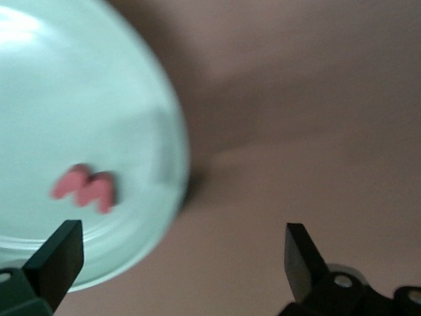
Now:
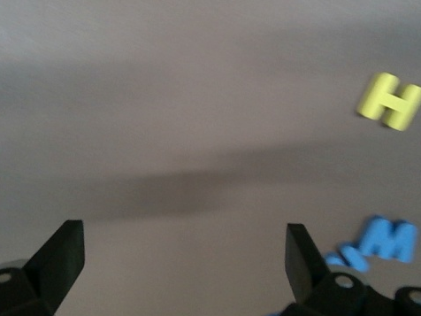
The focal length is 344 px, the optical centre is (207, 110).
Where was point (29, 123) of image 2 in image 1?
[343, 58]
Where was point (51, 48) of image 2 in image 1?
out of view
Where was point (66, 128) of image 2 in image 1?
[392, 55]
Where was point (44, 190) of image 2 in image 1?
[356, 139]
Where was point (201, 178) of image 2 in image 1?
out of view
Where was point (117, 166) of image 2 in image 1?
out of view
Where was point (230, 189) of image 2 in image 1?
out of view
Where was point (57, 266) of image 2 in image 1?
on the gripper
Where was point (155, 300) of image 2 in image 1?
out of view
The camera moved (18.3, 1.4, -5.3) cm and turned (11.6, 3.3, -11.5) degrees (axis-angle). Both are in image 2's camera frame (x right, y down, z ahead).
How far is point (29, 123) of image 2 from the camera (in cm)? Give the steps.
Same point in image 1: (343, 58)
Lens distortion: small
With the camera's turn undone = (343, 58) rotated by (-11.6, -3.3, 11.5) degrees = (321, 153)
Disparity in x = 321 − 29 = 292 px
Pixels from centre = 321 − 207 = 114 px
Depth = (focal length × move right − pixels from centre × move ahead) / disparity = (344 × 18.3 − 114 × (-5.3)) / 292 = (6295.2 − (-604.2)) / 292 = 6899.4 / 292 = 23.6 cm
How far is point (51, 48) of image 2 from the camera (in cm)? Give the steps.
Same point in image 1: out of view, so can't triangulate
Estimated depth ≈ 22.3 cm
